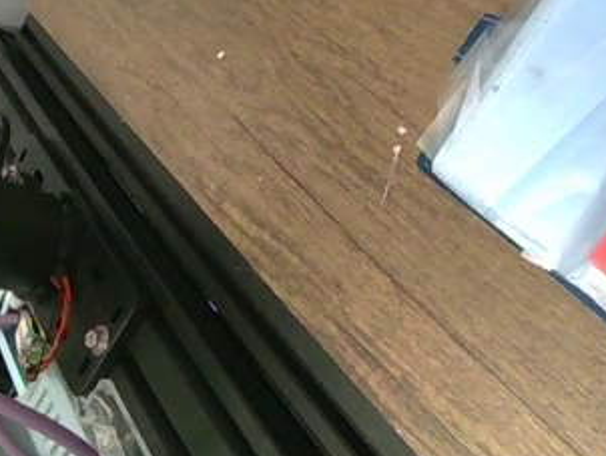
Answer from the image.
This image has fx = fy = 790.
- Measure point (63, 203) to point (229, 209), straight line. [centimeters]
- 12.6 centimeters
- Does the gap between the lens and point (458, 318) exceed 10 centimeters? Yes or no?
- yes
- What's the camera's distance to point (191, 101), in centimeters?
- 43.3 centimeters
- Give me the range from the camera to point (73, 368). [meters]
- 0.426 meters
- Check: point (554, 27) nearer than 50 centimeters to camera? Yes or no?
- yes
